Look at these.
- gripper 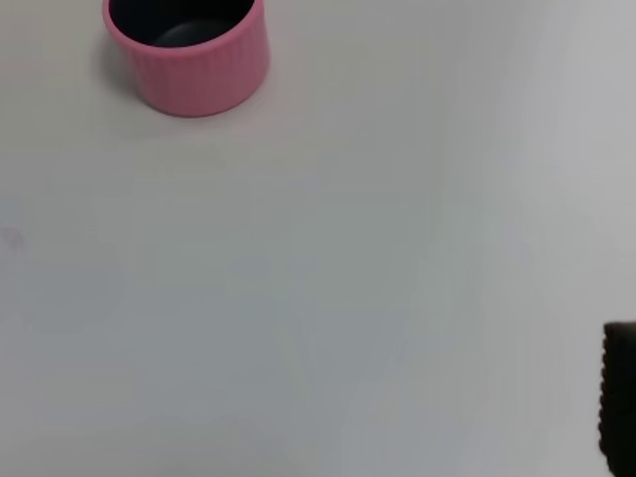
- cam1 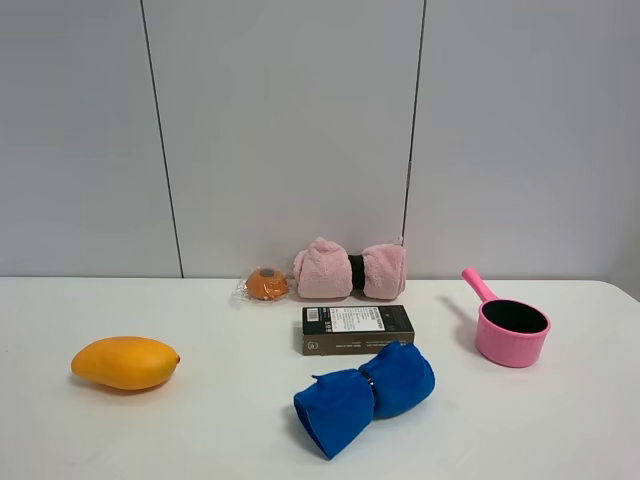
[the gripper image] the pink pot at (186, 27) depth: 0.49 m.
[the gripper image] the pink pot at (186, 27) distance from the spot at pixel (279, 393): 0.23 m.
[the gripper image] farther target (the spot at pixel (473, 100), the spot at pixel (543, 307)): The spot at pixel (473, 100).
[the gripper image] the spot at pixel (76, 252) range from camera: 0.40 m.
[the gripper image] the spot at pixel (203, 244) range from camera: 0.40 m.
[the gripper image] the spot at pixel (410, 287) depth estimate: 0.38 m.
